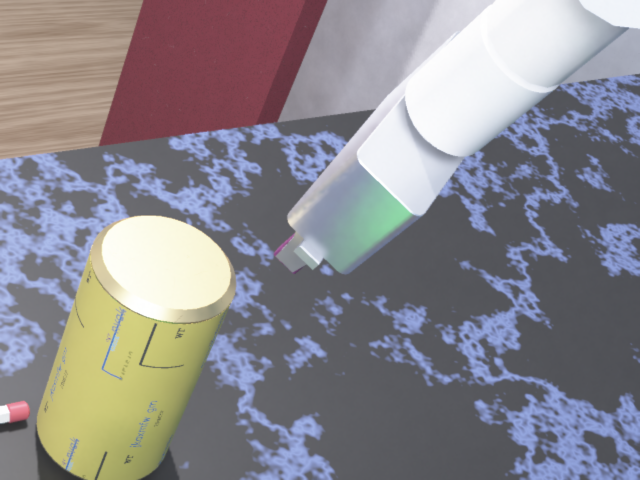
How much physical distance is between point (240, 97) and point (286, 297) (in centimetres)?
92.8

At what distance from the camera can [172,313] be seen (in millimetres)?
539

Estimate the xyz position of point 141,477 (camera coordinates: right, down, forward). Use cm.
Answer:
(-8.6, 11.5, 61.6)

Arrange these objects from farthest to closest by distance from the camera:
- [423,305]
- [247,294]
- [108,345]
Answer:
1. [423,305]
2. [247,294]
3. [108,345]

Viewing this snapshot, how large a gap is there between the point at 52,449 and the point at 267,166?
29.8 cm

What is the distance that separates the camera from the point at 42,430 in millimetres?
610

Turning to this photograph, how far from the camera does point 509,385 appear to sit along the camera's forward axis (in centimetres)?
77.0

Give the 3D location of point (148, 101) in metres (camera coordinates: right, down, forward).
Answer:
(-0.245, -0.198, 1.827)

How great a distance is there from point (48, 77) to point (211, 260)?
5.682ft

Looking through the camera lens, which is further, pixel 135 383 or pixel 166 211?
pixel 166 211

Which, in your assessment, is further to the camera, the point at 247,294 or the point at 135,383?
the point at 247,294

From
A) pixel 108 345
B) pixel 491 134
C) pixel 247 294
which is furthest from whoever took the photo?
pixel 247 294

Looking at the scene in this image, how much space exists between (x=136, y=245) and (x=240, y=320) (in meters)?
0.178

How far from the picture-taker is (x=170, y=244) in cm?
56.9

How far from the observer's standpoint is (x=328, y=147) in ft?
2.915

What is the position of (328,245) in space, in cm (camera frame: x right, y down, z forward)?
(0.4, 0.2, 53.1)

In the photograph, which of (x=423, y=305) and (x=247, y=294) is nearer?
(x=247, y=294)

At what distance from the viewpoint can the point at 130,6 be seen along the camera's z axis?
2.484m

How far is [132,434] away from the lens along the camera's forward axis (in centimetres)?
58.6

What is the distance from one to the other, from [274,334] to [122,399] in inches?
6.85

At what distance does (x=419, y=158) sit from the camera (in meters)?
0.516

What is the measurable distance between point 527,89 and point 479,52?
23 millimetres

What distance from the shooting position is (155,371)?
1.833 feet
